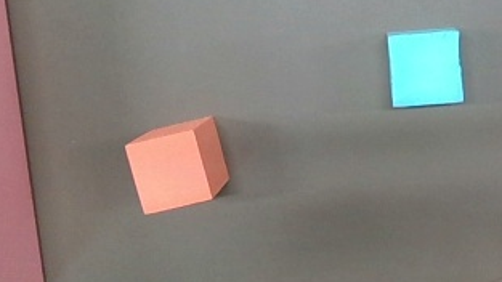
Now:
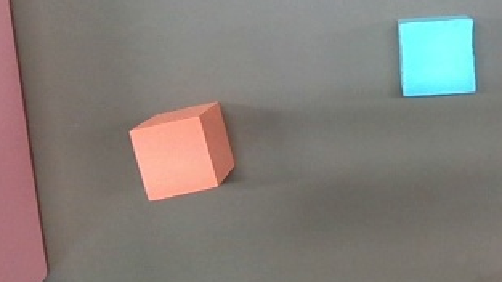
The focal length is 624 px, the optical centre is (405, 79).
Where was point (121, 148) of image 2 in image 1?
[117, 163]
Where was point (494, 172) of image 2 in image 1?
[485, 181]
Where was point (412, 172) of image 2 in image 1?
[405, 183]
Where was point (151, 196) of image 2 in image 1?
[146, 209]
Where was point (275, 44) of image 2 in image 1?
[267, 58]
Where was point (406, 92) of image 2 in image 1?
[396, 103]
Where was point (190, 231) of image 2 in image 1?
[185, 245]
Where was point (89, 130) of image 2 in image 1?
[86, 146]
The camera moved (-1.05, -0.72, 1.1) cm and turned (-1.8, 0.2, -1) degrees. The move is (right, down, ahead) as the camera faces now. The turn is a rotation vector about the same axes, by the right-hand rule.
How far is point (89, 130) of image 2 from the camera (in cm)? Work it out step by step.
In image 1: (86, 146)
Lens distortion: small
With the camera's turn undone = (86, 146) rotated by (1.8, -0.2, 1) degrees = (83, 121)
Shift in y = 121 - 130 = -9 px, too small to triangulate
Depth by eye: about 56.2 cm
